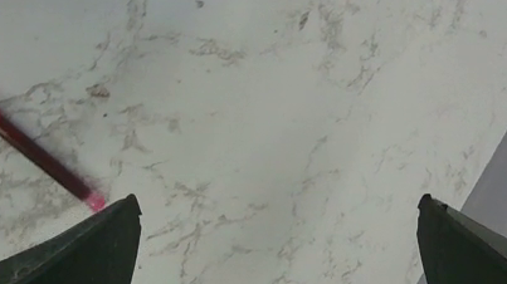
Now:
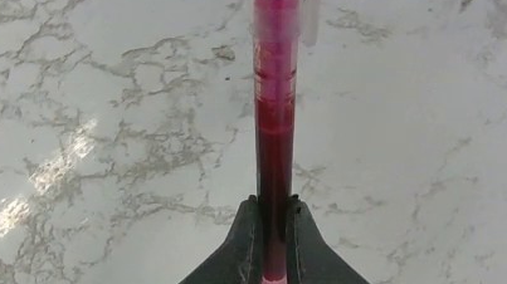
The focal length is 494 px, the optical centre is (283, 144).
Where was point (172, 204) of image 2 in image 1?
hidden
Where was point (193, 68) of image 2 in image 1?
[69, 109]
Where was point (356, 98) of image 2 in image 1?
[226, 116]
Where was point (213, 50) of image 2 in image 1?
[87, 90]
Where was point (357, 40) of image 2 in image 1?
[219, 64]
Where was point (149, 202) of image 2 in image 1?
hidden
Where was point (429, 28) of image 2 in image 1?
[277, 46]
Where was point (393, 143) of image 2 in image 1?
[264, 151]
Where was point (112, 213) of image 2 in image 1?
hidden
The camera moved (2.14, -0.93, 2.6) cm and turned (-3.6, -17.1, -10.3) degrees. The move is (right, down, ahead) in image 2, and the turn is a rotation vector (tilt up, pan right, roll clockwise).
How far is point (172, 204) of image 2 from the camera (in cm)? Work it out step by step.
In image 1: hidden, so can't triangulate
Estimated depth ≈ 28.9 cm
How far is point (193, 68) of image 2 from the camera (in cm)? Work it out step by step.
In image 1: (69, 109)
Lens distortion: small
With the camera's turn undone = (69, 109) rotated by (3.6, 17.1, 10.3) degrees = (238, 59)
Shift in x = 238 − 193 = 45 px
Pixels from centre = 238 − 283 = -45 px
Depth = (focal length × move right − pixels from centre × move ahead) / shift = (494 × 2.14 − (-45) × 2.6) / 45 = (1057.16 − (-117)) / 45 = 1174.16 / 45 = 26.1 cm
